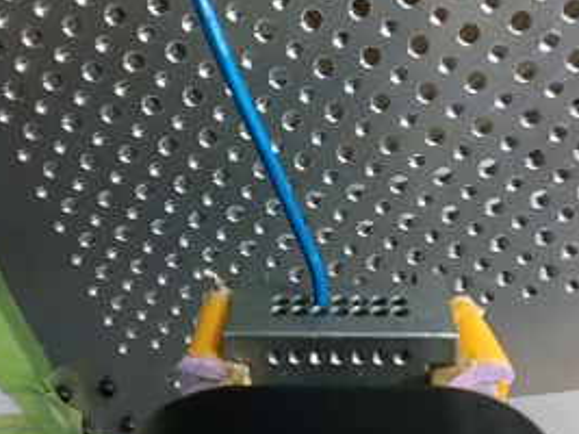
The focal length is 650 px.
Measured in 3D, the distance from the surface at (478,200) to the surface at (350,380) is 19.6 cm.
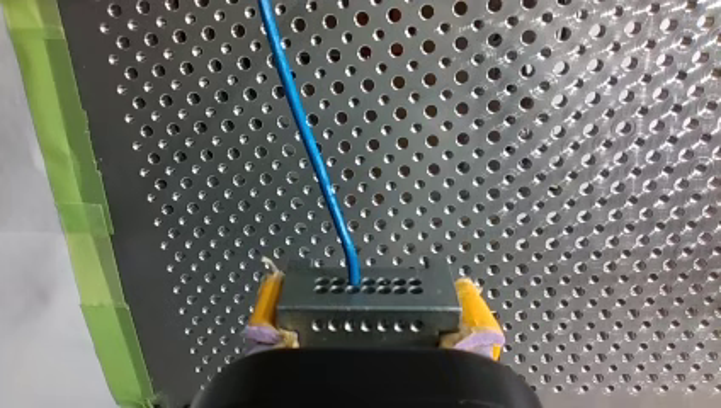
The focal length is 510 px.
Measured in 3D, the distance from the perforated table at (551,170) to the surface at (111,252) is 33.9 cm.
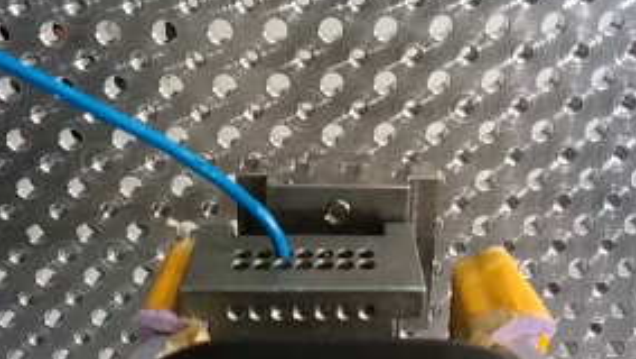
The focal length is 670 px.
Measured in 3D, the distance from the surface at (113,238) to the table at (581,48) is 19.5 cm.
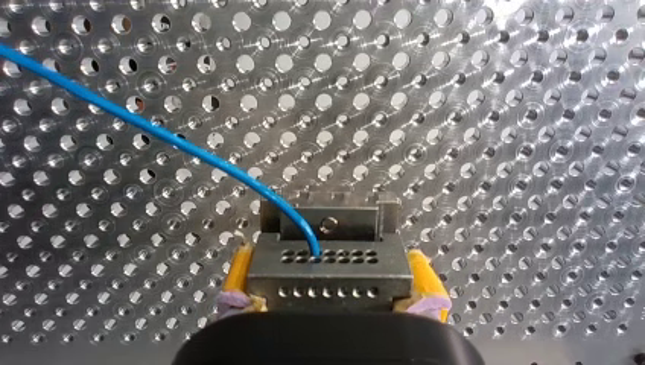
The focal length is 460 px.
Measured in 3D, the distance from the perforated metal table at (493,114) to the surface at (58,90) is 23.0 cm.
